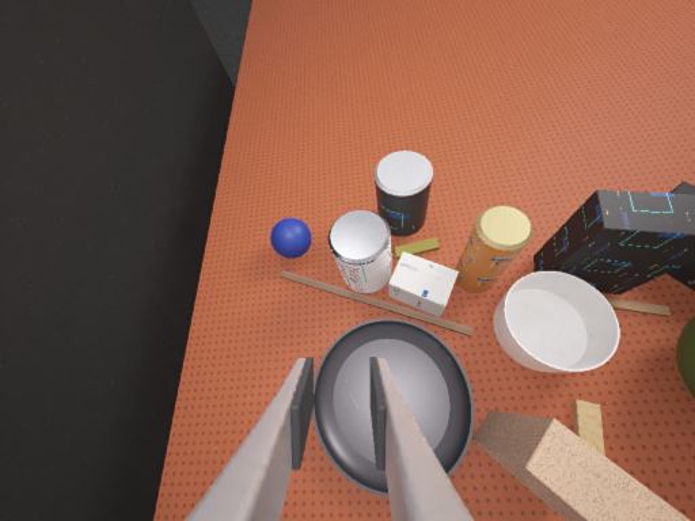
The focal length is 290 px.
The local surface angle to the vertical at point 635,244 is 0°.
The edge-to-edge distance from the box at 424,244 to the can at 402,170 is 0.014 metres.
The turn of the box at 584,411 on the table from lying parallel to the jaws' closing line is 76°.
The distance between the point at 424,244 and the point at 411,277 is 0.086 metres.
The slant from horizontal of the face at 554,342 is 0°.
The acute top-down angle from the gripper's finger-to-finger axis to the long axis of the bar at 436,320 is 20°.
